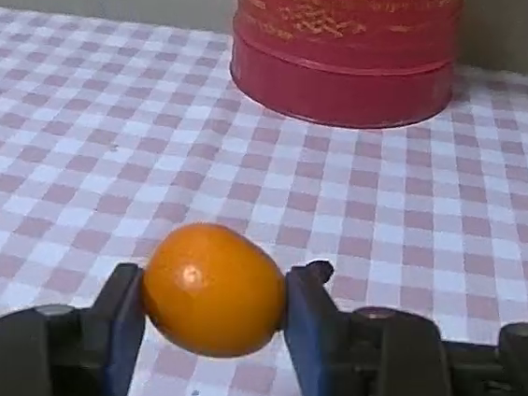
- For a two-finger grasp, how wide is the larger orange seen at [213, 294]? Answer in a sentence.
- In reality, the larger orange seen at [213, 294] is 0.028 m wide.
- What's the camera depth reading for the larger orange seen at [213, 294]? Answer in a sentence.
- The larger orange seen at [213, 294] sits 0.128 m from the camera.
